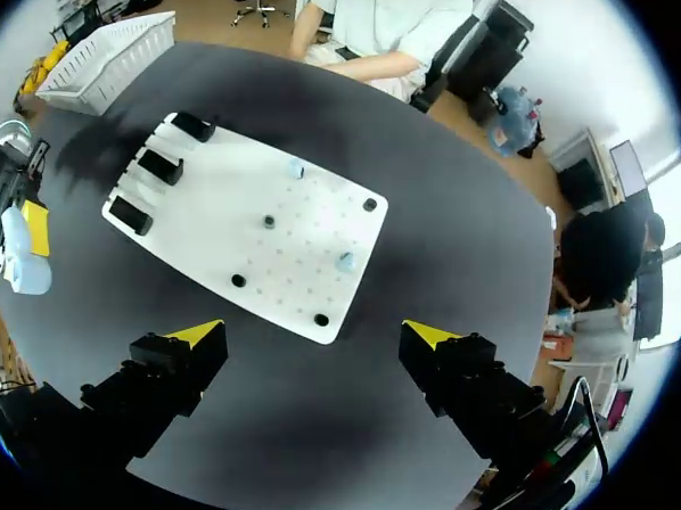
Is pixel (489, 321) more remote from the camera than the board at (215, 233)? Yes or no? yes
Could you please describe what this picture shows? A white board with small black and pale blue pieces lies on a dark table between black and yellow grippers, with people and office furniture in the background.
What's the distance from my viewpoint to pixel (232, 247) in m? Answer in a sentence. Pixel (232, 247) is at a depth of 0.206 m.
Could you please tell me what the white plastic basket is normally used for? It is normally used for holding and carrying small items.
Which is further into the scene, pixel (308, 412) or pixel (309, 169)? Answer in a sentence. Seen from the camera, of pixel (308, 412) and pixel (309, 169) the further one is pixel (309, 169).
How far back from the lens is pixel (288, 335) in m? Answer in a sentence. Judging by eye, pixel (288, 335) is 0.209 m from the camera.
